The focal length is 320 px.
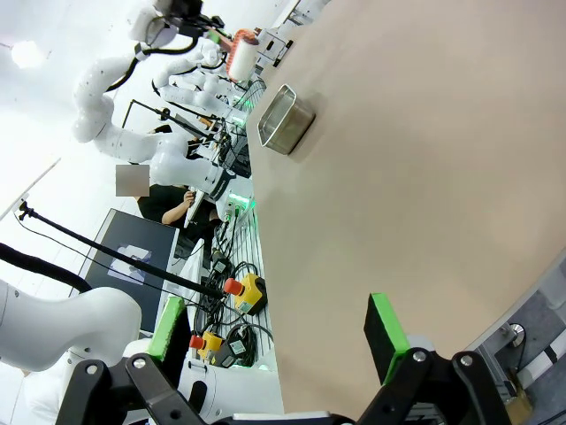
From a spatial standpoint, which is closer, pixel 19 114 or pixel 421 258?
pixel 421 258

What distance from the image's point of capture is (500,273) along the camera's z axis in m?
0.190

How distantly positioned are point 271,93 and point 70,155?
3.660 metres

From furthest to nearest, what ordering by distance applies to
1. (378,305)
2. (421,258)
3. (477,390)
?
(421,258)
(378,305)
(477,390)

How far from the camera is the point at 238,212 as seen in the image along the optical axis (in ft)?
3.922

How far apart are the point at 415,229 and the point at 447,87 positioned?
0.576 ft

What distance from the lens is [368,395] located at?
0.794 feet

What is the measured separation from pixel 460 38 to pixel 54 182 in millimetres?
4219

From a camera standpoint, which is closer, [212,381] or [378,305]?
[378,305]

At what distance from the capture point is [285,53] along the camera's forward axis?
2.314m

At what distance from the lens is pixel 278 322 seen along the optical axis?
1.369 ft

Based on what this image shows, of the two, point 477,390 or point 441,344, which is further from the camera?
point 441,344

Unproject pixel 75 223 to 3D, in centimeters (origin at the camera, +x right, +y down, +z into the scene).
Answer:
(-236.2, 5.8, 312.3)

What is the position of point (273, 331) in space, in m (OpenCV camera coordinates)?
(-0.013, 0.154, 0.419)

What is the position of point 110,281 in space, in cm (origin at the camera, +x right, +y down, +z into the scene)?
(-67.2, 24.3, 110.7)

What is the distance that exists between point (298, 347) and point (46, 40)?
469.4cm

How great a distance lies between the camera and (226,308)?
38.14 inches

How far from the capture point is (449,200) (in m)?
0.259

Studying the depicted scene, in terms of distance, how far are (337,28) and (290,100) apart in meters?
0.275

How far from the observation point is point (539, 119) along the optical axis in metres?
0.195

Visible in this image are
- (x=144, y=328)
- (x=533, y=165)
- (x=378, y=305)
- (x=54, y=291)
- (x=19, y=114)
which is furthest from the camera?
(x=19, y=114)

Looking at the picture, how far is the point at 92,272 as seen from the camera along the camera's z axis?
3.572ft

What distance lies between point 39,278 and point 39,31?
3.153 m
